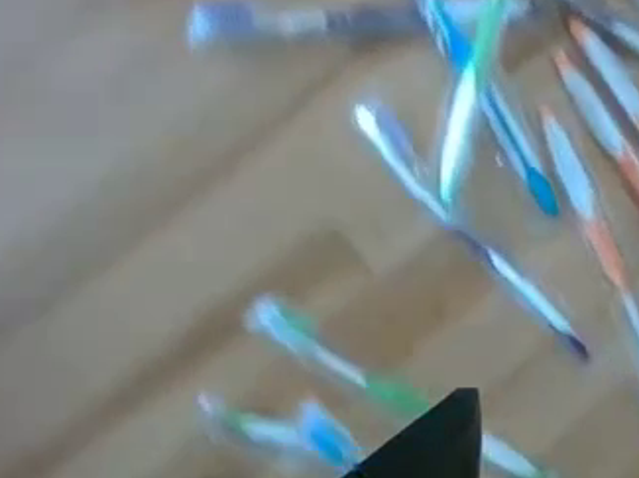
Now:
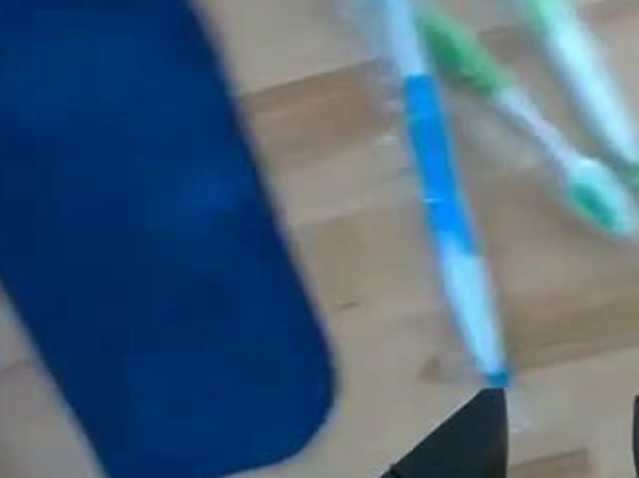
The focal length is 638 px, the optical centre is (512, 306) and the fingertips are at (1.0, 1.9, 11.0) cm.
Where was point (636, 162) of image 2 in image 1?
[532, 477]
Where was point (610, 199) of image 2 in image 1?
out of view
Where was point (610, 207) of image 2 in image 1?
out of view
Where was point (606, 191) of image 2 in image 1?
out of view
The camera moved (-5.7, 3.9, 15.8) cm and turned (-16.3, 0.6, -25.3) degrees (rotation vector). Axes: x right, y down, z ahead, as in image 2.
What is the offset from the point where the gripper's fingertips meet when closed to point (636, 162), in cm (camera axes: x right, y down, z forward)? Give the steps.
Same point in image 1: (532, 477)
Lens distortion: small
Without the rotation = (532, 477) rotated by (16.3, -0.6, 25.3) degrees = (491, 288)
Shift in x = 491 - 636 = -145 px
Pixels from centre = 491 - 512 = -21 px
Depth = (focal length · move right - pixels from centre · move ahead) / shift = (638 · (-5.7) - (-21) · 15.8) / (-145) = (-3636.6 - (-331.8)) / (-145) = -3304.8 / (-145) = 22.8 cm
Right of the camera = (x - centre x) · depth / focal length = (636 - 512) · 22.8 / 638 = 4.4 cm
Down from the camera = (y - centre y) · depth / focal length = (162 - 306) · 22.8 / 638 = -5.1 cm
Offset = (right, down, depth) - fingertips = (4.4, -5.1, 22.8) - (1.0, 1.9, 11.0) = (3.4, -7.0, 11.8) cm
If I closed now, would that point be between the fingertips? no
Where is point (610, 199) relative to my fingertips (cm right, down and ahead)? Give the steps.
Same point in image 1: out of view, so can't triangulate
Depth ≈ 23.4 cm
Right of the camera = (x - centre x) · depth / focal length = (610 - 512) · 23.4 / 638 = 3.6 cm
Down from the camera = (y - centre y) · depth / focal length = (199 - 306) · 23.4 / 638 = -3.9 cm
Offset = (right, down, depth) - fingertips = (3.6, -3.9, 23.4) - (1.0, 1.9, 11.0) = (2.6, -5.8, 12.4) cm
If I closed now, would that point be between the fingertips? no
